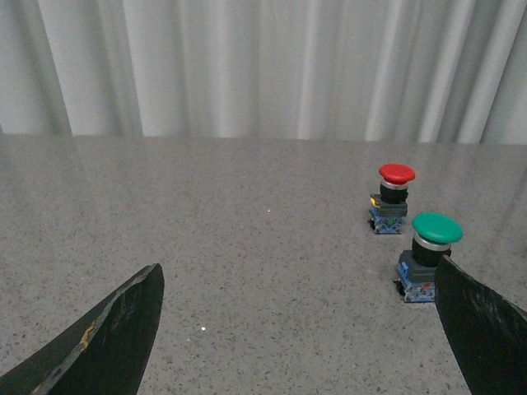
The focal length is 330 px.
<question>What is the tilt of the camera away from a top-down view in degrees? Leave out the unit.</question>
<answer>62</answer>
